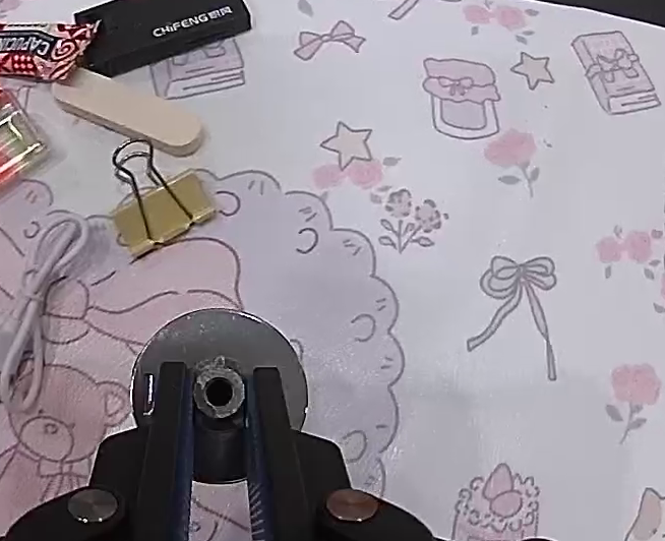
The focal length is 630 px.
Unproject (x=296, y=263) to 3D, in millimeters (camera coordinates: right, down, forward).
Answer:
(-12, -2, 216)

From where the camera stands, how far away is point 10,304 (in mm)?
200

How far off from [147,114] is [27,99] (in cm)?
5.5

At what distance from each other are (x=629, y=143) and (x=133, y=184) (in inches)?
8.05

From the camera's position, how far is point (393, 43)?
24.7 cm

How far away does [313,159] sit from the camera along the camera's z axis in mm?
228

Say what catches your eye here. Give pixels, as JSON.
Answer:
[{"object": "round metal disc", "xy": [220, 359]}]

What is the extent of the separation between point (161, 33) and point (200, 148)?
5.1 cm

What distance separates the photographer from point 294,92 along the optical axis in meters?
0.236

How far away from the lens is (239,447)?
11.8cm

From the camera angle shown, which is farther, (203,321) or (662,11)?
(662,11)

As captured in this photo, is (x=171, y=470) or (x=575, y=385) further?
(x=575, y=385)

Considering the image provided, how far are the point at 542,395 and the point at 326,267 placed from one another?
0.293ft

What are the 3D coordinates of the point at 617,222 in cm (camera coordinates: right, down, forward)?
(11.6, -1.7, 23.4)

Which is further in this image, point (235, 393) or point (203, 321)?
point (203, 321)

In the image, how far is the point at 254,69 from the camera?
0.779ft

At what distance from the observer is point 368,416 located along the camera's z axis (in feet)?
0.666

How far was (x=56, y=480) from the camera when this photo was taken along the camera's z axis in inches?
7.28
